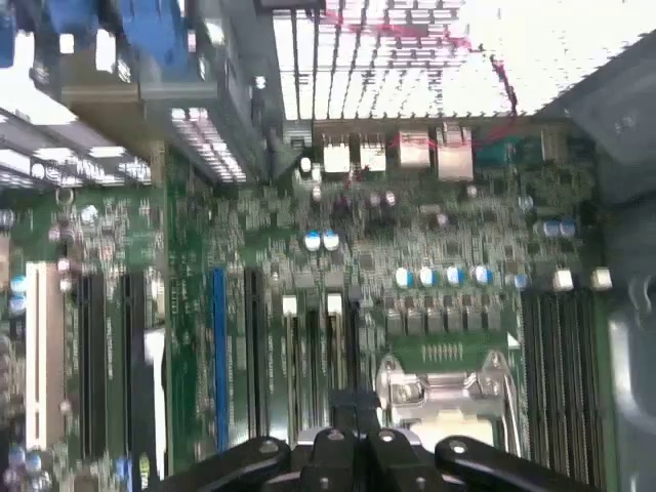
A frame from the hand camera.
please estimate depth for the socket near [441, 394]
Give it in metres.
0.205
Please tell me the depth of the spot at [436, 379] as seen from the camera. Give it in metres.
0.206
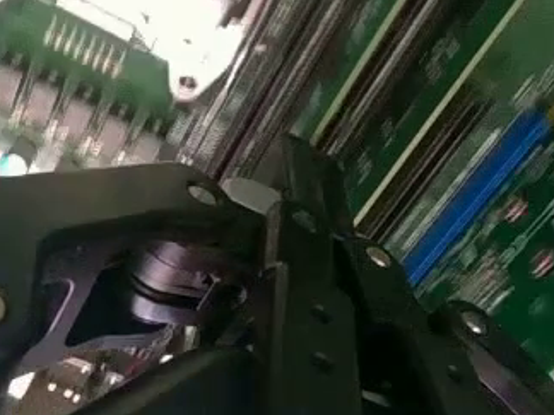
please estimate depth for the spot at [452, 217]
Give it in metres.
0.198
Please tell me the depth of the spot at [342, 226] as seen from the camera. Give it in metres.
0.143
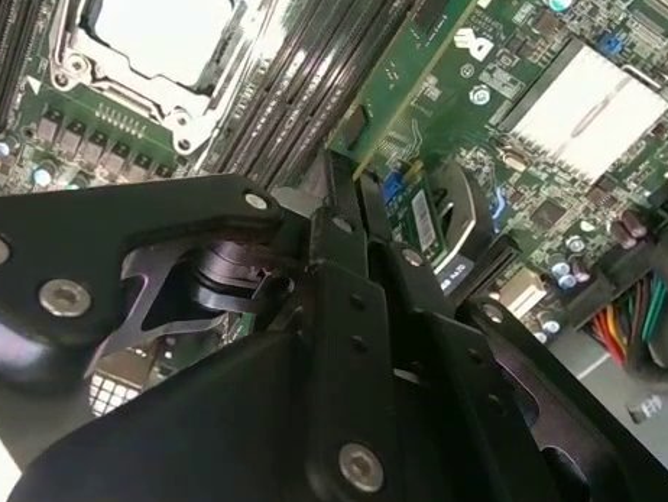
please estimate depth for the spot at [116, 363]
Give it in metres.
0.285
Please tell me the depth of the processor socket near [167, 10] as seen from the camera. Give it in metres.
0.202
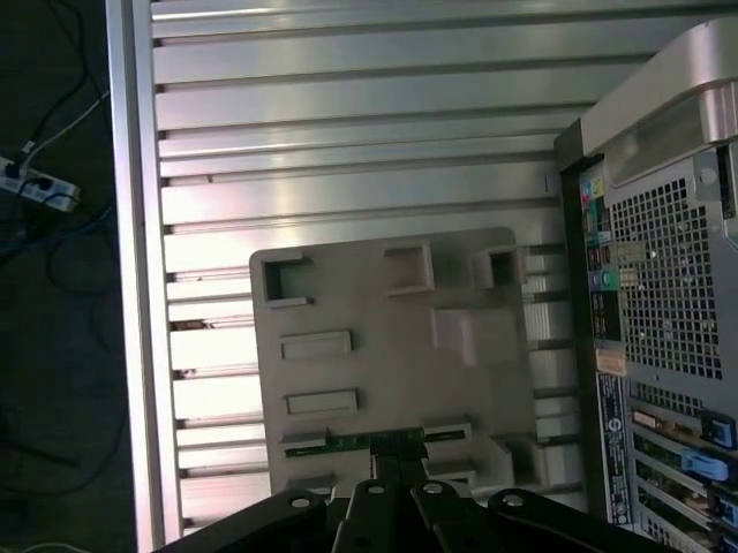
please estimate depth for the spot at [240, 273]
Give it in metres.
0.374
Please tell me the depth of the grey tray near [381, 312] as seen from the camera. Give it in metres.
0.365
